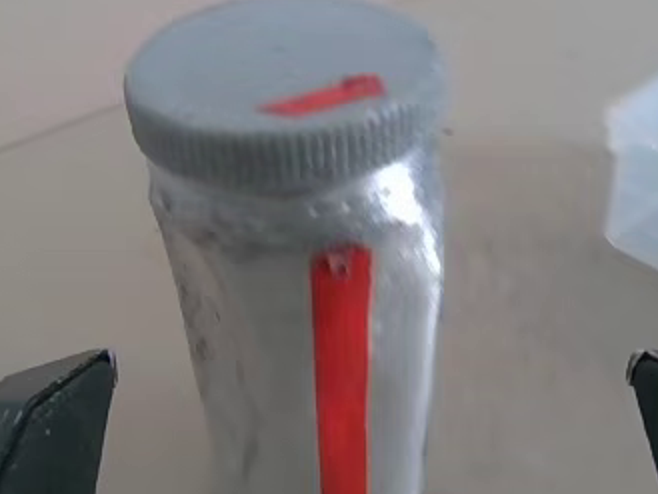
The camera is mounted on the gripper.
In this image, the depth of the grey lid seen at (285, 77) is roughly 5 inches.
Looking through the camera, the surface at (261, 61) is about 5 inches away.
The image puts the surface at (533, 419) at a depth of 8 inches.
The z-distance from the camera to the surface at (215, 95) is 5 inches.
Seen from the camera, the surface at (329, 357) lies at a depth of 5 inches.
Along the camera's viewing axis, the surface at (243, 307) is 5 inches out.
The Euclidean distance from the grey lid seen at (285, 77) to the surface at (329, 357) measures 2 inches.
